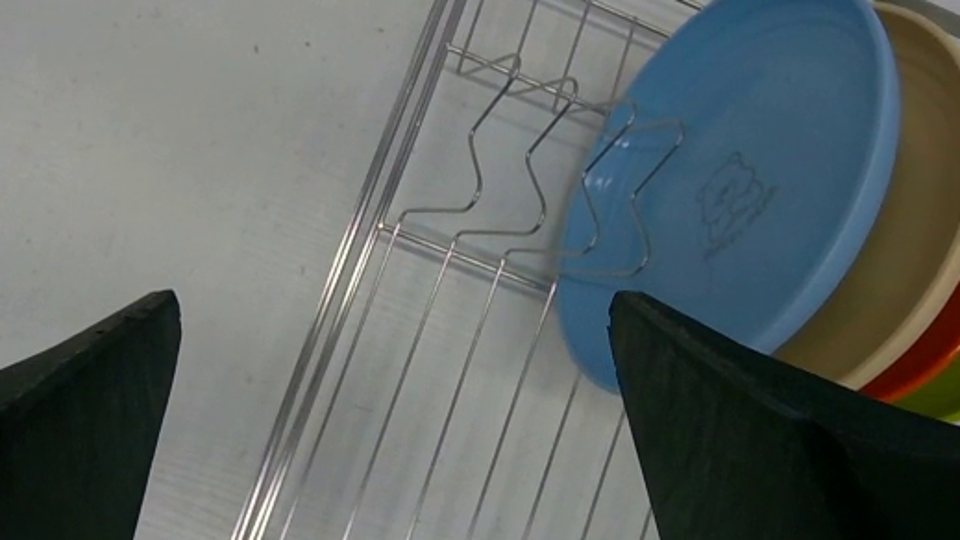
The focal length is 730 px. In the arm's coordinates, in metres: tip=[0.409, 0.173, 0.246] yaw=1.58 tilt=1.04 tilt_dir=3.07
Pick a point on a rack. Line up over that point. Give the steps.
Rack: pixel (448, 487)
Going straight down, the gripper lands at: (336, 329)
Error right in the picture ≈ 0.061 m
Error up in the picture ≈ -0.085 m
Picture right, in the arm's axes = (cos(yaw), sin(yaw)) = (cos(1.58), sin(1.58)) = (-0.009, 1.000)
Picture up, in the arm's axes = (-sin(yaw), cos(yaw)) = (-1.000, -0.009)
Move = error right * picture right + error up * picture up = 0.061 * (-0.009, 1.000) + (-0.085) * (-1.000, -0.009) = (0.084, 0.062) m
Target = tip + move = (0.409, 0.173) + (0.084, 0.062) = (0.493, 0.235) m
Length of the move = sqrt(0.084^2 + 0.062^2) = 0.104 m
Lined up before the move (within 0.02 m)? 0.104 >= 0.02, so no
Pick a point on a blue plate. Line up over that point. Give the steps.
Blue plate: pixel (775, 82)
Going straight down, the gripper lands at: (336, 329)
Error right in the picture ≈ 0.182 m
Error up in the picture ≈ 0.101 m
Picture right, in the arm's axes = (cos(yaw), sin(yaw)) = (cos(1.58), sin(1.58)) = (-0.009, 1.000)
Picture up, in the arm's axes = (-sin(yaw), cos(yaw)) = (-1.000, -0.009)
Move = error right * picture right + error up * picture up = 0.182 * (-0.009, 1.000) + 0.101 * (-1.000, -0.009) = (-0.103, 0.181) m
Target = tip + move = (0.409, 0.173) + (-0.103, 0.181) = (0.306, 0.354) m
Length of the move = sqrt((-0.103)^2 + 0.181^2) = 0.208 m
Lined up before the move (within 0.02 m)? 0.208 >= 0.02, so no
